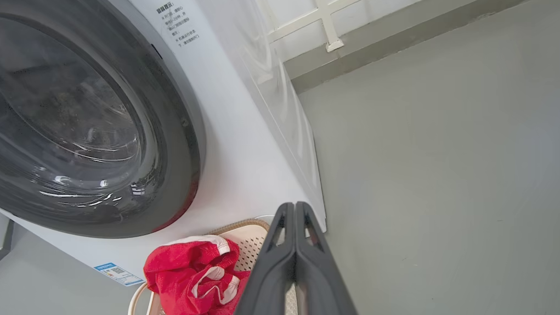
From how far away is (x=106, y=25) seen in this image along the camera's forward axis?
0.28 metres

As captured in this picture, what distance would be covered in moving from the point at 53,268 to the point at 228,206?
98.4 cm

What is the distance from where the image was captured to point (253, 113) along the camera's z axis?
39.3 centimetres

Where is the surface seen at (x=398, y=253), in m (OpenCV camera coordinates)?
(0.211, 0.171, 0.475)

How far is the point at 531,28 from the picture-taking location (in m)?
0.77

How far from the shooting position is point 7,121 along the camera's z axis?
1.512 ft

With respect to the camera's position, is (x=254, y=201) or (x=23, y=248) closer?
(x=254, y=201)

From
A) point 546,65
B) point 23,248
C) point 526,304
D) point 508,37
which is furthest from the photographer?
point 23,248

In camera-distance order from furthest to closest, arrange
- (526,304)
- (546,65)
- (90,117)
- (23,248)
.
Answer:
(23,248) > (546,65) > (90,117) > (526,304)

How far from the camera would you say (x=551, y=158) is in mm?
470

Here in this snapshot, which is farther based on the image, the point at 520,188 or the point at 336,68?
the point at 336,68

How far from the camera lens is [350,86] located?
3.228 ft

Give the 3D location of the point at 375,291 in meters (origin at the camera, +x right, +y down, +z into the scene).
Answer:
(0.161, 0.225, 0.446)

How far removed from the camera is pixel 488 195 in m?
0.48

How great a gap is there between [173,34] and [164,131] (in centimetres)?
12.3

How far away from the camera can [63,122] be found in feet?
1.47

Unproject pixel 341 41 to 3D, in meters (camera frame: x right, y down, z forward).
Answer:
(0.259, -0.491, 1.153)

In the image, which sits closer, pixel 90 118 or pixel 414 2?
pixel 90 118

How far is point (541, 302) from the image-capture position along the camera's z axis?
1.104ft

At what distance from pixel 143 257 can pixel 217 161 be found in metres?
0.36

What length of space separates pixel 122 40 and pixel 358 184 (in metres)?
0.53

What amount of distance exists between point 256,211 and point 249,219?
2.5 cm

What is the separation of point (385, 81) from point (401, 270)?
2.168 feet
